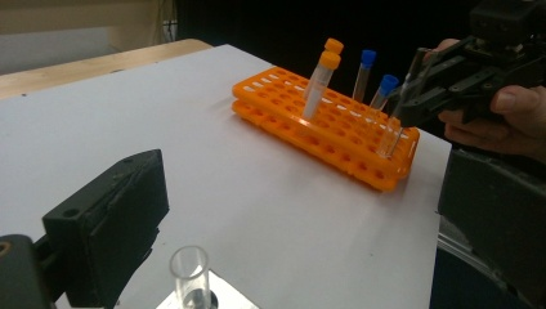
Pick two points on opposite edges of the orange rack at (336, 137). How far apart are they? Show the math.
Actual size ≈ 24.0 cm
Edge pixels: (236, 84), (410, 165)
Apparent size = √((410 - 236)² + (165 - 84)²) = 192 px
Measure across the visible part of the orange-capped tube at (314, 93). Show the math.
Actual size ≈ 8.2 cm
Edge pixels: (305, 118), (332, 52)
Apparent size = √((332 - 305)² + (118 - 52)²) = 71 px
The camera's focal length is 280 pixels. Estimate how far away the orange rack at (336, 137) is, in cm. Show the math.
Distance = focal length · actual size / apparent size = 280 · 24.0 / 192 = 35.0 cm
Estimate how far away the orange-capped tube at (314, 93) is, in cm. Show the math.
Distance = focal length · actual size / apparent size = 280 · 8.2 / 71 = 32.3 cm
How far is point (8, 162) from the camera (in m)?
0.26
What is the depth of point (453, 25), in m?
0.82
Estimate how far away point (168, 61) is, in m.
0.50
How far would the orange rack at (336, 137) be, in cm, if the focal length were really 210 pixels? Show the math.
Distance = focal length · actual size / apparent size = 210 · 24.0 / 192 = 26.2 cm
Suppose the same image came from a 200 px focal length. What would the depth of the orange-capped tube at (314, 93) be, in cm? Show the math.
Distance = focal length · actual size / apparent size = 200 · 8.2 / 71 = 23.1 cm
